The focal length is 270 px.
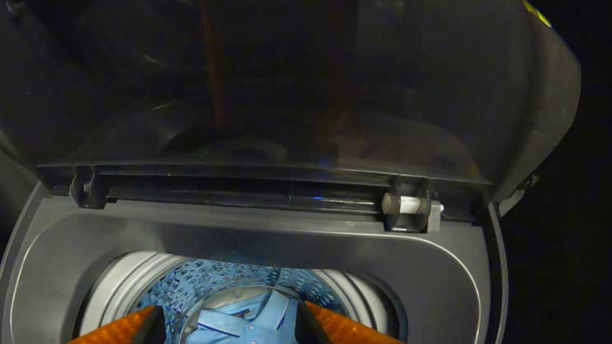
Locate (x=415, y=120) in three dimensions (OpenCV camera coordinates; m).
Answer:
(0.062, -0.033, 0.137)

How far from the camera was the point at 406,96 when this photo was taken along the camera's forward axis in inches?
4.93

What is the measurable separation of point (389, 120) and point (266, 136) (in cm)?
6.9

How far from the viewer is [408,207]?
167 millimetres

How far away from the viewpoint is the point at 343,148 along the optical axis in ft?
0.501

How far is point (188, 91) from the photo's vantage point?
119mm

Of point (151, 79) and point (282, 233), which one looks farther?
point (282, 233)

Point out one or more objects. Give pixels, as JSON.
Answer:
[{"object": "drum", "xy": [207, 283]}, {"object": "lid", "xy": [241, 55]}, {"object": "washing machine", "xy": [43, 287]}]

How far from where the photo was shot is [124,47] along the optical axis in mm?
92

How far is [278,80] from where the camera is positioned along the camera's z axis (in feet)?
0.389

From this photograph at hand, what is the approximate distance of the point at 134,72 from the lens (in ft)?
0.342

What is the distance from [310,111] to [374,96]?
3.5cm

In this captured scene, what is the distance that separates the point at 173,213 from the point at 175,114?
0.275 ft

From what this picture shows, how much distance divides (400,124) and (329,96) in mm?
44

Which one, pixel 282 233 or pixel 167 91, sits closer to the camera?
pixel 167 91

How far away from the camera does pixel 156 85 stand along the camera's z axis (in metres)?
0.113

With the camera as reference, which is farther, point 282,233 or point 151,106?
point 282,233

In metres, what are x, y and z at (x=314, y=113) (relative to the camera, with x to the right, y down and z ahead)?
(0.005, -0.034, 0.134)
